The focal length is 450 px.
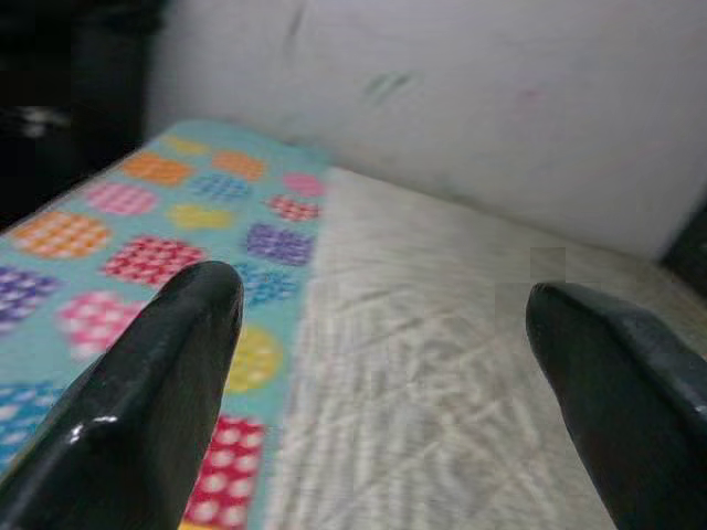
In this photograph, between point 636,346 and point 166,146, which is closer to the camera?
point 636,346

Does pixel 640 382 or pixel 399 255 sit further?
pixel 399 255

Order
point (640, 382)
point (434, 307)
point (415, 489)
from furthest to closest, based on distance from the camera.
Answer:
point (434, 307) > point (415, 489) > point (640, 382)

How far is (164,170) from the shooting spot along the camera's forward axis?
0.956 m

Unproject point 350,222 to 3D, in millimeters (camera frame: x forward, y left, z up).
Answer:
(1056, 17, 107)

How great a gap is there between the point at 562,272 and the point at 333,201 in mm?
652

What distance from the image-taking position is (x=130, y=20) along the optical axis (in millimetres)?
994

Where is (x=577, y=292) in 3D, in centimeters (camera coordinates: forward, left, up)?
(8.7, -4.3, -0.5)

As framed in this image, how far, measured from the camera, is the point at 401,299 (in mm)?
847

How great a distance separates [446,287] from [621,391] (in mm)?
882

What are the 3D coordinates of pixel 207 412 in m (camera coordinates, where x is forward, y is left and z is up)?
(0.081, 0.027, -0.026)

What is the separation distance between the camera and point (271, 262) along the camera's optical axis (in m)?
0.810

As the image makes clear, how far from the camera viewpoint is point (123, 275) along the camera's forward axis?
65.7 centimetres

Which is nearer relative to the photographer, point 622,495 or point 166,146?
point 622,495

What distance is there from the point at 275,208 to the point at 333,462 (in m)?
0.609

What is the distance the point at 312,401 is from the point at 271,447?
0.295 ft

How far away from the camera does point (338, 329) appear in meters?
0.716

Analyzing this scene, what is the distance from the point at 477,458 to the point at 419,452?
0.083 m

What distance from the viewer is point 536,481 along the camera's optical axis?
578 millimetres

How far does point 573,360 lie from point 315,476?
468 mm

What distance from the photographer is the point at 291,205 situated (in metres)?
1.020

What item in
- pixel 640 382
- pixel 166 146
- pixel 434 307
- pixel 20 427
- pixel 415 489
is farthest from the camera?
pixel 166 146

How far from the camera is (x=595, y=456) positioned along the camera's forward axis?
0.076 m
